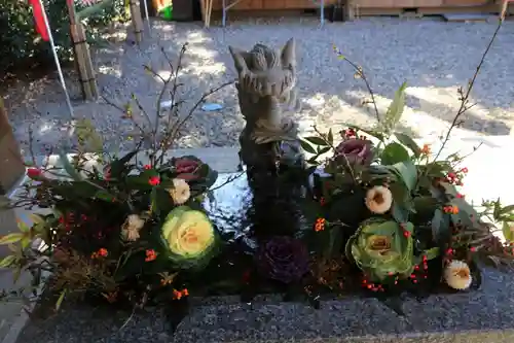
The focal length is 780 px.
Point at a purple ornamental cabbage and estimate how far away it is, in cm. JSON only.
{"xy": [283, 260], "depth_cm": 164.6}
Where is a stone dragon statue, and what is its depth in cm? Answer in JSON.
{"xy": [267, 105], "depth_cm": 181.3}
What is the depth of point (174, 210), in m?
1.629
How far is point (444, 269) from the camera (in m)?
1.672
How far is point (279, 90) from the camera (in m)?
1.769
